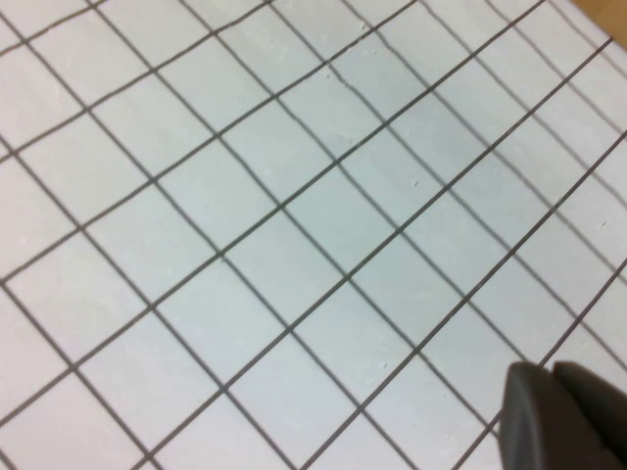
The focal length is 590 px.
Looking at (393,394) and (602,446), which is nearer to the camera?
(602,446)

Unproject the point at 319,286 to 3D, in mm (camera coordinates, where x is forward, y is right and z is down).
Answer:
(289, 4, 19)

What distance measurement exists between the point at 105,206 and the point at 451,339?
7.02 inches

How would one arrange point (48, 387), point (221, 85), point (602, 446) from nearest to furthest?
point (602, 446), point (48, 387), point (221, 85)

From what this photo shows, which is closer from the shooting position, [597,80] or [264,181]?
[264,181]

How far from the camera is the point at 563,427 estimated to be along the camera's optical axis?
91 mm

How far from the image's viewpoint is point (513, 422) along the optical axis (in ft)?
0.36

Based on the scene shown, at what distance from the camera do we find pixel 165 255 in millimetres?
276

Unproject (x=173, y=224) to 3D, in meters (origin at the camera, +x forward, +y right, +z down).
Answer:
(0.282, -0.065, -0.011)

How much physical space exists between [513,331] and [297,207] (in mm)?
128

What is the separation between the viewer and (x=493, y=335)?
302 mm

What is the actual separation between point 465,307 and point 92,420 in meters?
0.18

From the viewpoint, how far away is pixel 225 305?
0.28 meters

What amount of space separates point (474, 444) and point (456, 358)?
4.0cm

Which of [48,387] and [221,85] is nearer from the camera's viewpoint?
[48,387]

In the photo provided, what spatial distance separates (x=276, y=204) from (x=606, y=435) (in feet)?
0.73

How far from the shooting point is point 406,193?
1.041 ft

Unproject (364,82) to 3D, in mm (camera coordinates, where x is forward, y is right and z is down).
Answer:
(333, 30, -93)

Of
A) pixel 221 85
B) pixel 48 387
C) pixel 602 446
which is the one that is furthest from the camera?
pixel 221 85

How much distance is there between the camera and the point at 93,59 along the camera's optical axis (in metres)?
0.30

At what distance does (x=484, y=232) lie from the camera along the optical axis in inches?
12.62

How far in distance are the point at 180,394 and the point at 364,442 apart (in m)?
0.09

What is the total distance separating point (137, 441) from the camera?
24.9 cm
